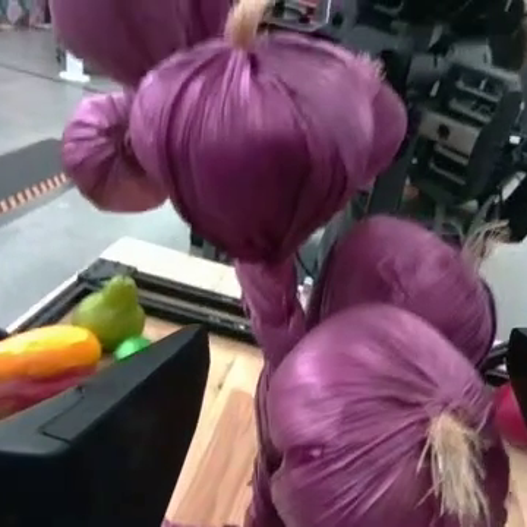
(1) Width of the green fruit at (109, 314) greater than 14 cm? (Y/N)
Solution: N
